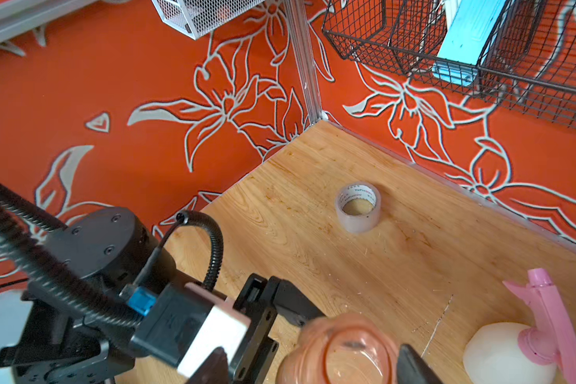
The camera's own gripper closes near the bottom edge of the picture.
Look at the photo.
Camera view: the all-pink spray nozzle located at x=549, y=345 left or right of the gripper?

Right

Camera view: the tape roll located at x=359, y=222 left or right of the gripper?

Right

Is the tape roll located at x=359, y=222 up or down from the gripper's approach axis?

Down

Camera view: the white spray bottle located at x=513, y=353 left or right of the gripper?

Right

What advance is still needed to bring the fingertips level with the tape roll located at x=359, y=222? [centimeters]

Approximately 39.6 centimeters

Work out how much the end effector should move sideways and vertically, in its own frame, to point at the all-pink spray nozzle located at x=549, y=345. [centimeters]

21.4 centimeters to the right and 12.2 centimeters down

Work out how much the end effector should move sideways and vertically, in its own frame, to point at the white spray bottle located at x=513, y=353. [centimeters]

21.0 centimeters to the right and 16.2 centimeters down

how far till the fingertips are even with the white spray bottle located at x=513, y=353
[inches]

Approximately 4.9 inches

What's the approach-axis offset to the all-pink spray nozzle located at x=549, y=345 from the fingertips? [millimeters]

Approximately 102 millimeters

